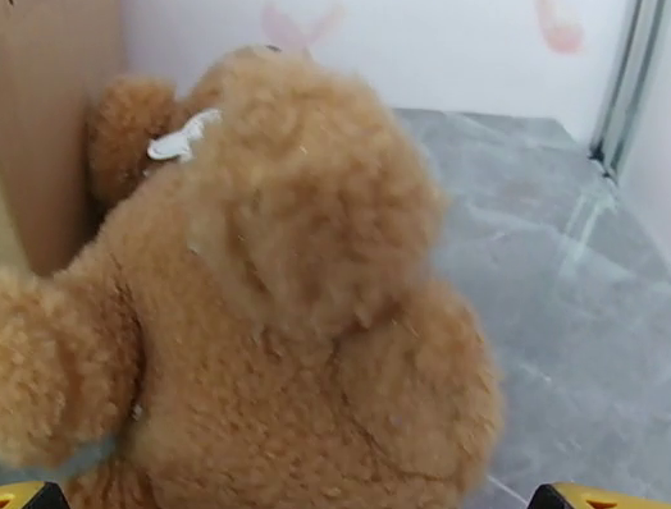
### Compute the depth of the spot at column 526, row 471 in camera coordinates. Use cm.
~20.7 centimeters.

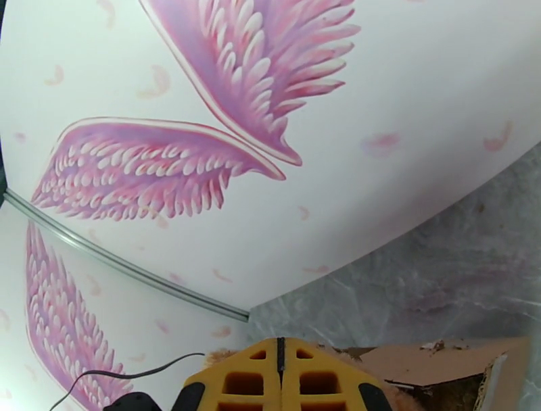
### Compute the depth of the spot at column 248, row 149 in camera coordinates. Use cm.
~42.8 centimeters.

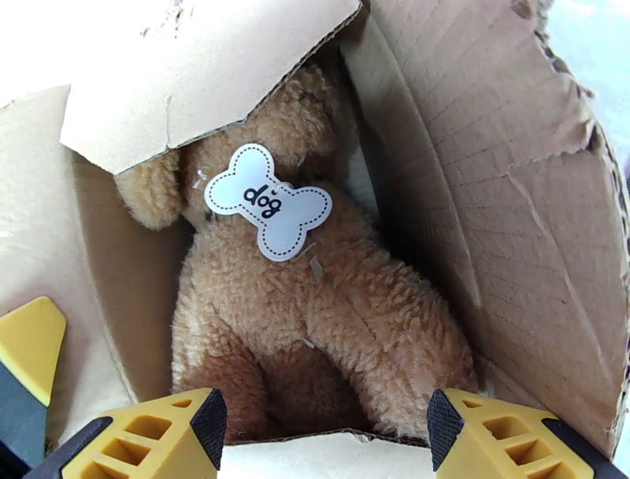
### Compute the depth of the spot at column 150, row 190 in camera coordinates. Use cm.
~13.0 centimeters.

